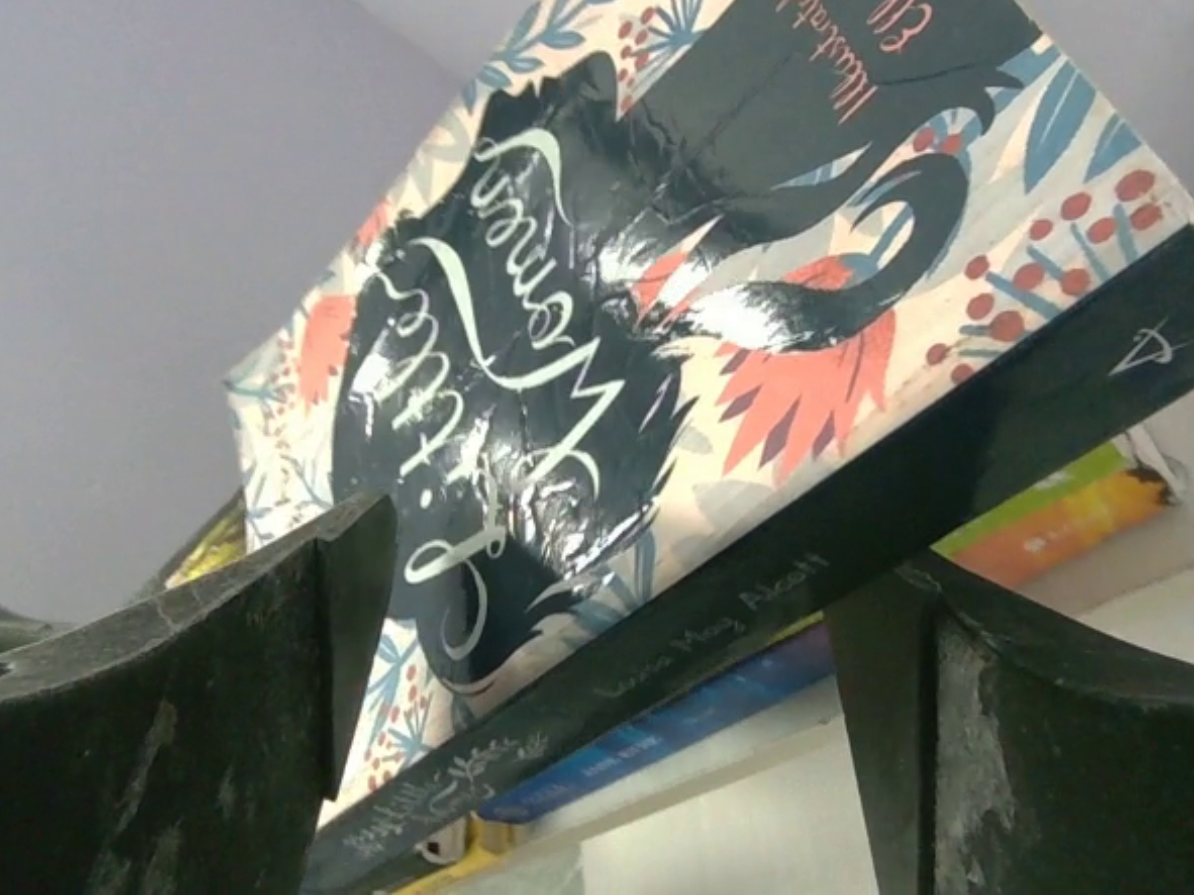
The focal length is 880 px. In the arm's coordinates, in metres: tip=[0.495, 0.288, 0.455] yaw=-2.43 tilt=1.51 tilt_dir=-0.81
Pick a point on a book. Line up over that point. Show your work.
Book: pixel (782, 267)
Going straight down, the gripper lands at: (606, 516)
Error right in the picture ≈ 0.055 m
Error up in the picture ≈ 0.004 m
Picture right, in the arm's axes = (cos(yaw), sin(yaw)) = (cos(-2.43), sin(-2.43)) = (-0.757, -0.653)
Picture up, in the arm's axes = (-sin(yaw), cos(yaw)) = (0.653, -0.757)
Move = error right · picture right + error up · picture up = 0.055 · (-0.757, -0.653) + 0.004 · (0.653, -0.757) = (-0.039, -0.039) m
Target = tip + move = (0.495, 0.288) + (-0.039, -0.039) = (0.456, 0.249) m
Length of the move = √((-0.039)² + (-0.039)²) = 0.055 m
Lined up before the move (within 0.02 m)? 0.055 ≥ 0.02, so no
